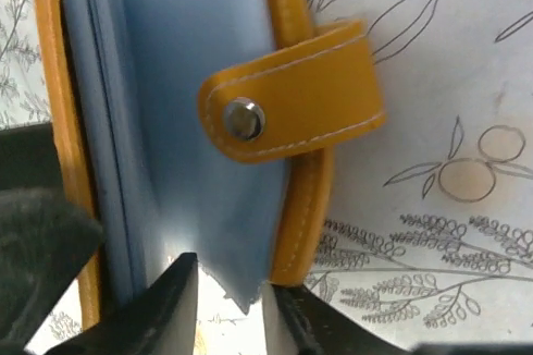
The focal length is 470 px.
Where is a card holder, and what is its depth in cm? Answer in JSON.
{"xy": [210, 93], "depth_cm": 10.2}
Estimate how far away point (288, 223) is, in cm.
11.8
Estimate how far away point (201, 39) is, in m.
0.109
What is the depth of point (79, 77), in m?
0.101
